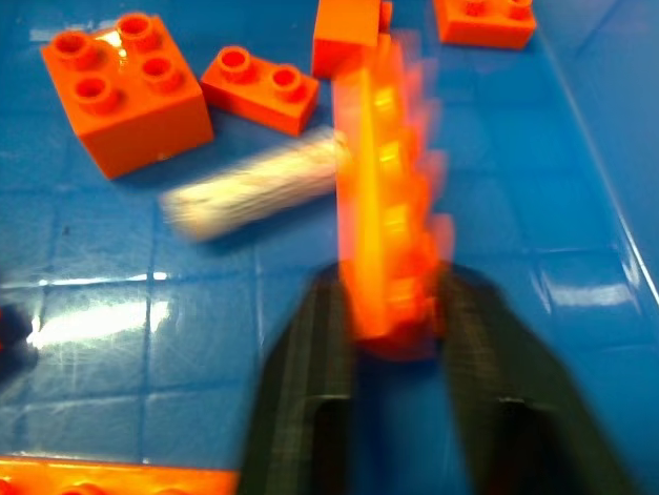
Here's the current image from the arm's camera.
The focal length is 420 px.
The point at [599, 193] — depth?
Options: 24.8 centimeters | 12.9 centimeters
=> 12.9 centimeters
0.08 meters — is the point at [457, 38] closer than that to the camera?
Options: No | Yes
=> No
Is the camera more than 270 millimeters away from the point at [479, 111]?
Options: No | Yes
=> No
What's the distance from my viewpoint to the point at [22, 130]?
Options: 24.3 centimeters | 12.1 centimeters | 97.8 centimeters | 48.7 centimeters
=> 12.1 centimeters
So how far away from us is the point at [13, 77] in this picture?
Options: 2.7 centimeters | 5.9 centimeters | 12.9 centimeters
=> 12.9 centimeters
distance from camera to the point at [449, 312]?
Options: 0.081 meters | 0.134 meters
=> 0.081 meters
